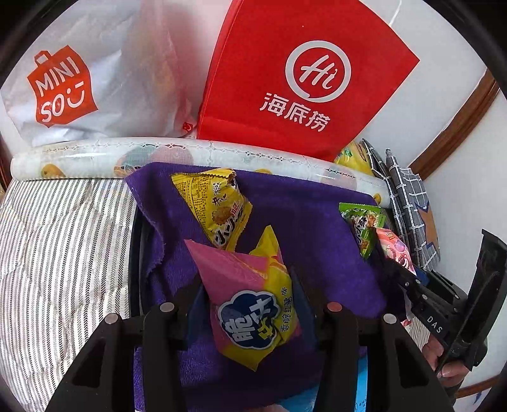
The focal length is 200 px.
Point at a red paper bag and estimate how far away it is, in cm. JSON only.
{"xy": [300, 74], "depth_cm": 16.7}
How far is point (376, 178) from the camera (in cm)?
31.9
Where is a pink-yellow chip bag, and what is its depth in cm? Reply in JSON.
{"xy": [252, 313], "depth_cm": 9.0}
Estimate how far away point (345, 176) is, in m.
0.261
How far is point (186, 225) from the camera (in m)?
0.171
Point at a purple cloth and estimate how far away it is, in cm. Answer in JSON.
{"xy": [316, 241], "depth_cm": 22.3}
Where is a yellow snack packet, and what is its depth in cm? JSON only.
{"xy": [212, 195], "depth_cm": 14.5}
